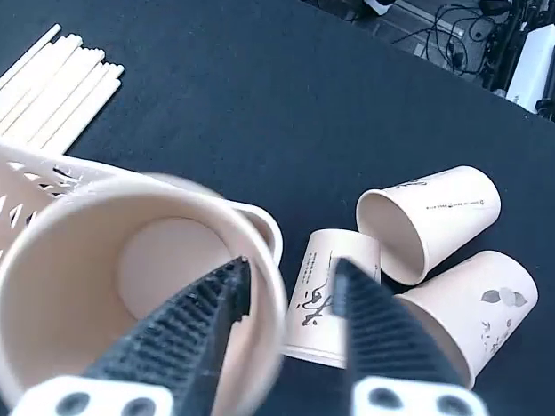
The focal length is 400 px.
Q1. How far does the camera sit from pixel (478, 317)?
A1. Approx. 0.26 meters.

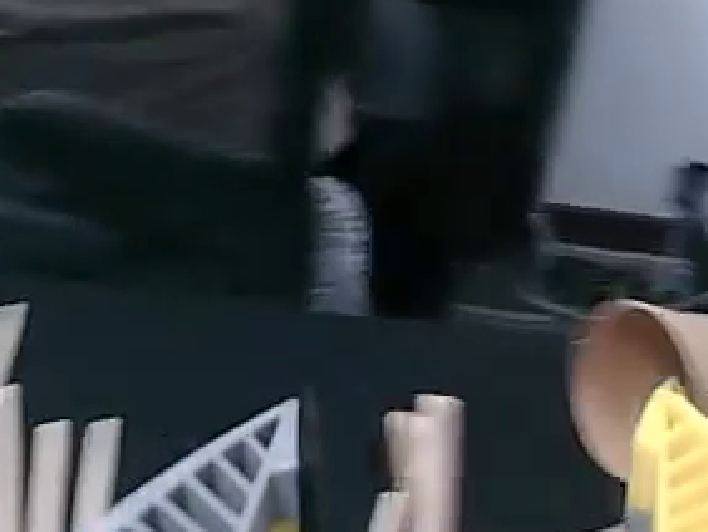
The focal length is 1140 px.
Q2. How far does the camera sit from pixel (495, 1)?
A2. Approx. 1.52 meters.

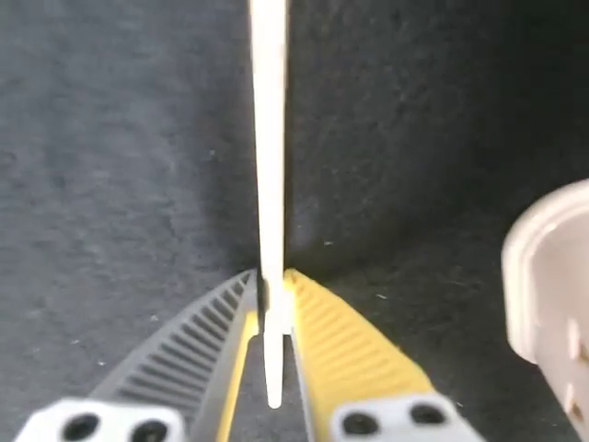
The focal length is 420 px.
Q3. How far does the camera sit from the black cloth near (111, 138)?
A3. Approx. 0.09 meters.

